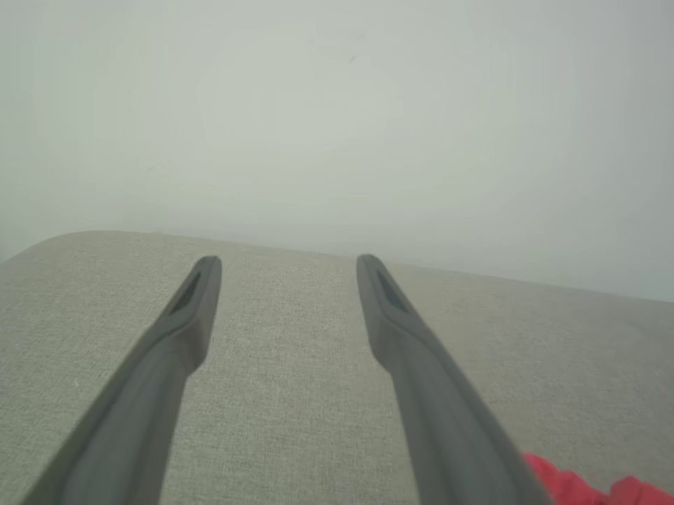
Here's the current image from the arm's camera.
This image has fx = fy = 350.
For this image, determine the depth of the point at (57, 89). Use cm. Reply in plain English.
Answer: From the viewpoint of this photo, the point at (57, 89) is 51.3 cm away.
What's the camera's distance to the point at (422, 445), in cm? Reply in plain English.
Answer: The camera sees the point at (422, 445) at a depth of 6.6 cm.
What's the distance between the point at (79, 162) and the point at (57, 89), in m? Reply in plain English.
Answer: Measured point to point, the point at (79, 162) and the point at (57, 89) are 0.124 m apart.
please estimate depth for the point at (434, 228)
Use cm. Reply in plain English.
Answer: The estimated depth of the point at (434, 228) from the camera is 63.9 cm.
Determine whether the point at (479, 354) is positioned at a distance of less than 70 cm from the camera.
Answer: yes
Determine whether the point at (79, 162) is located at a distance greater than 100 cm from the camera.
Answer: no
